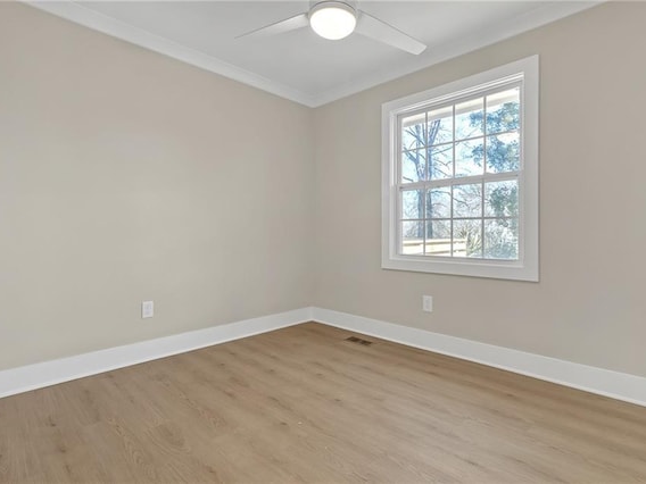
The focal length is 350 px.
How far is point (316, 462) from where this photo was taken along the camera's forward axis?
5.10ft

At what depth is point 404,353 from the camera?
2933 mm

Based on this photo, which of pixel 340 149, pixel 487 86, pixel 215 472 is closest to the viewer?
pixel 215 472

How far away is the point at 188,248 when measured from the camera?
3.09 metres

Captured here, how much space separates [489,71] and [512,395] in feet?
7.64

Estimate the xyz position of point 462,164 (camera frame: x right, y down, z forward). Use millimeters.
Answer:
(1174, -655, 2910)

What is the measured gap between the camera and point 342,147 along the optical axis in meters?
3.79

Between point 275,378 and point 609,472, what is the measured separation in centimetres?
185

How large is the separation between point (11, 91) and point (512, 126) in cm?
340

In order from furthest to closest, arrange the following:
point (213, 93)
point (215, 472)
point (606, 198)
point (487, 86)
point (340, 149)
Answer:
point (340, 149) → point (213, 93) → point (487, 86) → point (606, 198) → point (215, 472)

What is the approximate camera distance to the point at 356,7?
2001mm

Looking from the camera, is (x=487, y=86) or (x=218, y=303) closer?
(x=487, y=86)

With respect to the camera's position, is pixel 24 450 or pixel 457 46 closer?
pixel 24 450

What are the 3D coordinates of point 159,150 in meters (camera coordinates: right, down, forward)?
(-1.33, -0.75, 2.91)

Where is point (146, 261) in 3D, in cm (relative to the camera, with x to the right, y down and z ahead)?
(-141, 16, 285)

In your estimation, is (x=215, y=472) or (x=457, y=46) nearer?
(x=215, y=472)

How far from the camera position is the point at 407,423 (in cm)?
187

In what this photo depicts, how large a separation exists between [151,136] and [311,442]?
2.52 metres

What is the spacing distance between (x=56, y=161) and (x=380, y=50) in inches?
102

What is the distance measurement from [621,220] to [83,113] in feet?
11.9

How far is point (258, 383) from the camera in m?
2.39

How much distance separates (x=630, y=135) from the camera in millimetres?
2041

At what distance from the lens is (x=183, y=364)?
2758 millimetres
